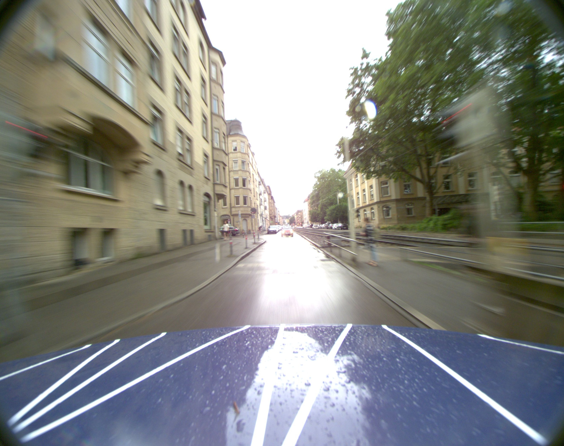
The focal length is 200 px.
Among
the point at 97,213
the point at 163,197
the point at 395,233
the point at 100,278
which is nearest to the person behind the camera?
the point at 100,278

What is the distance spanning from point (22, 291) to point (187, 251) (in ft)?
23.8

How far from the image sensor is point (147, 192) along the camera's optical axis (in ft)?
30.9

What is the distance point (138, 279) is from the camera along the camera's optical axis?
20.1ft

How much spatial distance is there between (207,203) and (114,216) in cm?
959

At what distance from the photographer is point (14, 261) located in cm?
467

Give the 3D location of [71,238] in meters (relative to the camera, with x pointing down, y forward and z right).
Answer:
(0.45, 6.49, -6.94)

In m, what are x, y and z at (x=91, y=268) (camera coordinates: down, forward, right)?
(1.42, 6.52, -6.32)

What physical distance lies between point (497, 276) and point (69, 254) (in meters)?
10.4

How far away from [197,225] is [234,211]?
67.3 feet

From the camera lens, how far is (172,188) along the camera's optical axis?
11.5 meters

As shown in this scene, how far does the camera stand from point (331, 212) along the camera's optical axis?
61.4 m

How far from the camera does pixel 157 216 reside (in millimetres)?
10093

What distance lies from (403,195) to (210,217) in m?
31.1

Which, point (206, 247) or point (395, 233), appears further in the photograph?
point (395, 233)

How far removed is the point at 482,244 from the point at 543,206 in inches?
1658

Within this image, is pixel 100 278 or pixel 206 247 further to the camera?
pixel 206 247

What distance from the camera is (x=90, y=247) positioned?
658 centimetres

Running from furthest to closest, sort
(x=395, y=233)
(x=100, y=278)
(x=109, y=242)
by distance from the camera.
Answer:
1. (x=395, y=233)
2. (x=109, y=242)
3. (x=100, y=278)

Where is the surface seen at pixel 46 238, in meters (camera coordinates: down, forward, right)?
(0.36, 5.36, -6.41)

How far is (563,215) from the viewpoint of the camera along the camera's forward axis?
55.8 feet

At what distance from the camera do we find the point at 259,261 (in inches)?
361

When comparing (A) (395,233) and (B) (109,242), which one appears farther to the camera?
(A) (395,233)
